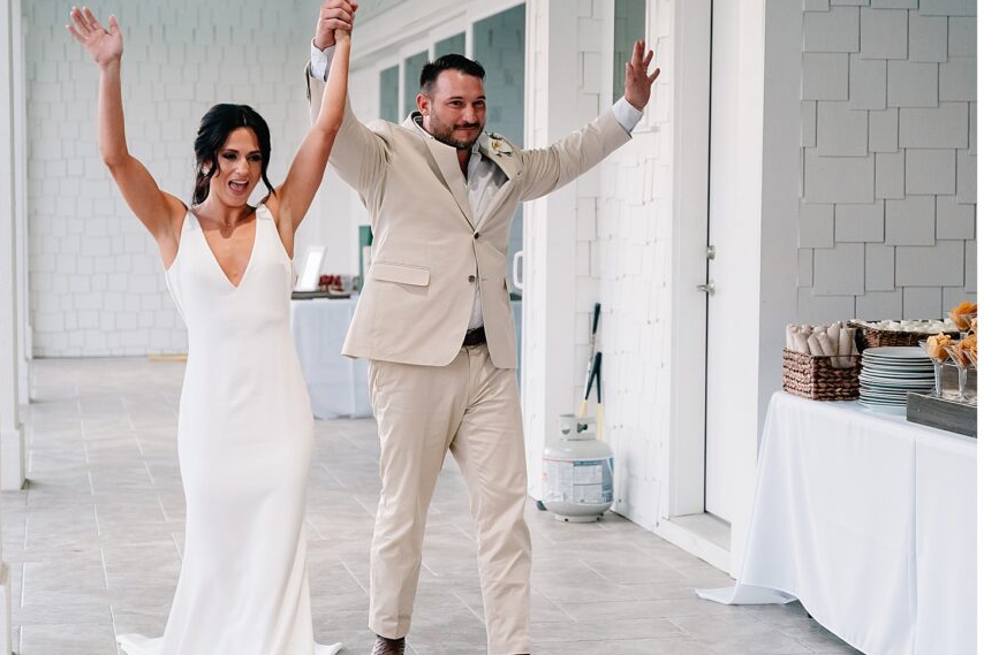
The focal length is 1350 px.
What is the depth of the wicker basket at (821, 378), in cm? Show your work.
Edges: (782, 374), (859, 378)
Real size ≈ 24.1 cm
Size in pixels = sqrt((859 - 782)^2 + (378 - 374)^2) = 77 px
Depth = focal length * real size / size in pixels = 1350 * 24.1 / 77 = 422.5 cm
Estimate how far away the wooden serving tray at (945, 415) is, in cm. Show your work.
Edges: (905, 408), (977, 420)
Real size ≈ 19.3 cm
Size in pixels = sqrt((977 - 905)^2 + (420 - 408)^2) = 73 px
Depth = focal length * real size / size in pixels = 1350 * 19.3 / 73 = 356.9 cm
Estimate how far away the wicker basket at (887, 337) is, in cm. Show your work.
Edges: (856, 341), (928, 335)
Real size ≈ 23.1 cm
Size in pixels = sqrt((928 - 856)^2 + (341 - 335)^2) = 72 px
Depth = focal length * real size / size in pixels = 1350 * 23.1 / 72 = 433.1 cm
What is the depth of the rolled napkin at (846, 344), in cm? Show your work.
Edges: (848, 327), (846, 366)
Real size ≈ 12.5 cm
Size in pixels = sqrt((848 - 846)^2 + (366 - 327)^2) = 39 px
Depth = focal length * real size / size in pixels = 1350 * 12.5 / 39 = 432.7 cm
